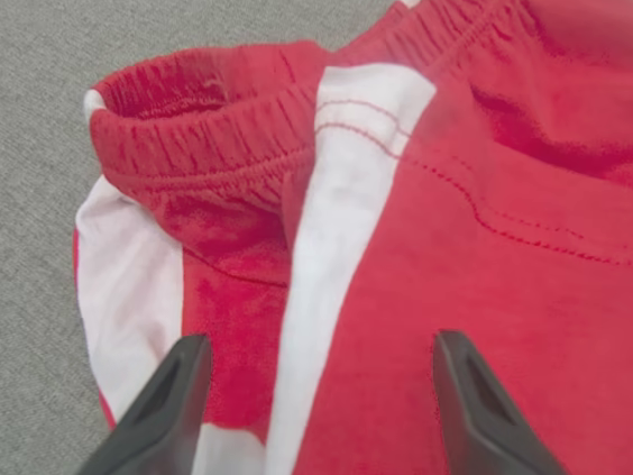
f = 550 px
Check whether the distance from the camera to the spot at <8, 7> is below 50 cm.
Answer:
yes
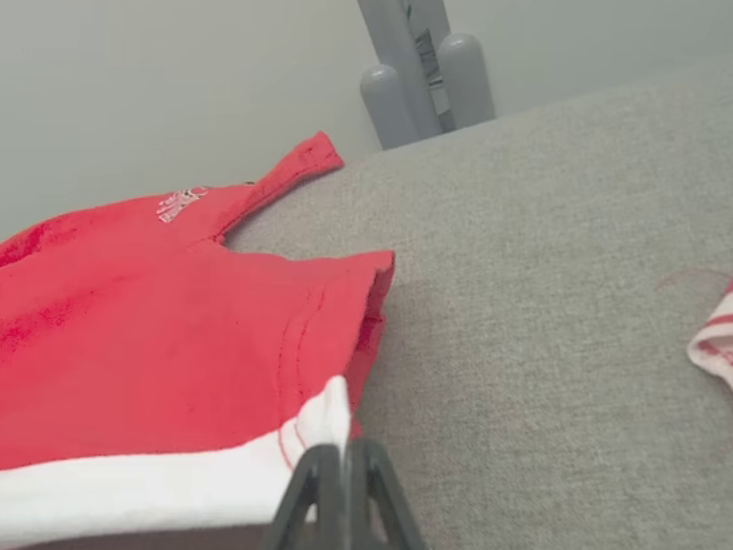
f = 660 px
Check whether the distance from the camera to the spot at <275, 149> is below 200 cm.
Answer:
yes
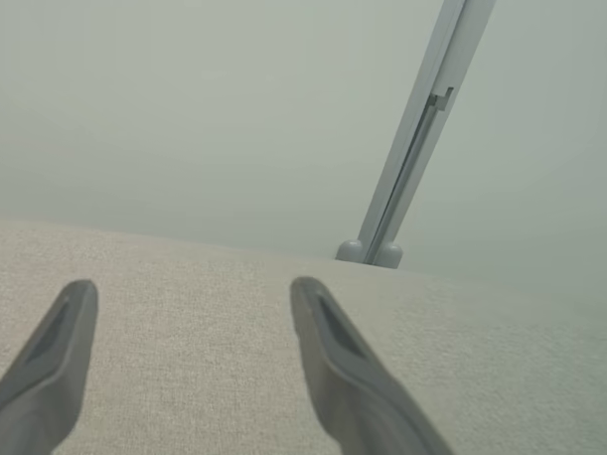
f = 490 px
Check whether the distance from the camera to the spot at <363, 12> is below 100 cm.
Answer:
yes
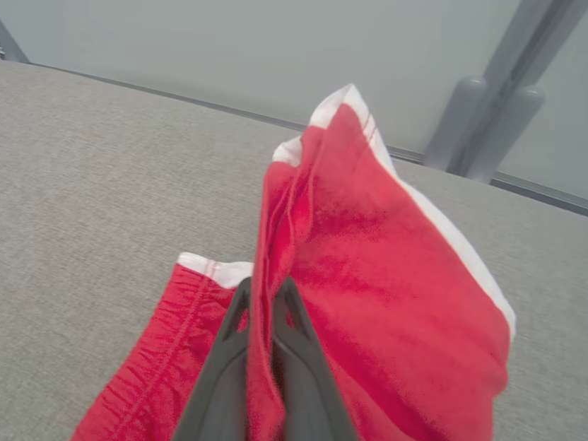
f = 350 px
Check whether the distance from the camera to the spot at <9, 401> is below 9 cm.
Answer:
no
